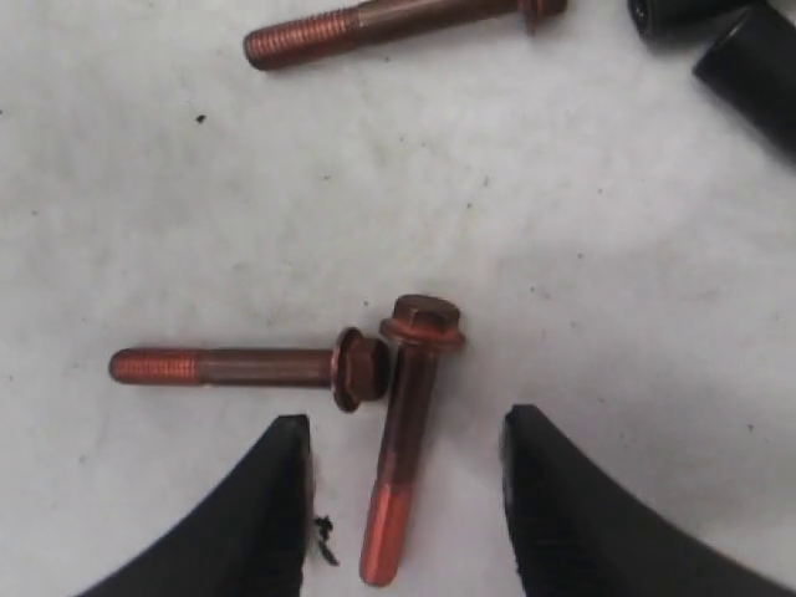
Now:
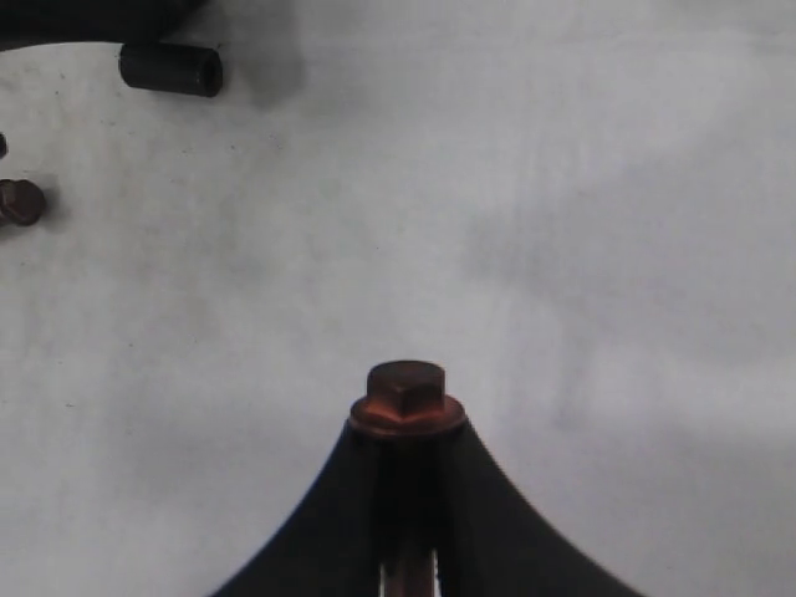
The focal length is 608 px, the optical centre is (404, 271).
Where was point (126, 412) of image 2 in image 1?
out of view
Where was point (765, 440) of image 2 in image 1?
out of view
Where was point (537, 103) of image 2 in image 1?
out of view
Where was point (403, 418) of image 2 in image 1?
moved
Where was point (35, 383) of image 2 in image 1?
out of view
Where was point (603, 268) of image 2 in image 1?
out of view
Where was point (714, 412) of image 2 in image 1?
out of view
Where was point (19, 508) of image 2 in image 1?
out of view
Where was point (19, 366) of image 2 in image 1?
out of view
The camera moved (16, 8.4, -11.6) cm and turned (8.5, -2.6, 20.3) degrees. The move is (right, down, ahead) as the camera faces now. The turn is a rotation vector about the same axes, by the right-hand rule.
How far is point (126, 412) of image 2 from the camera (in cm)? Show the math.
Match in image 1: out of view, so can't triangulate
Depth: about 24.1 cm
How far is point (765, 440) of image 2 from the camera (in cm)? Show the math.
Match in image 1: out of view, so can't triangulate
Depth: about 19.3 cm
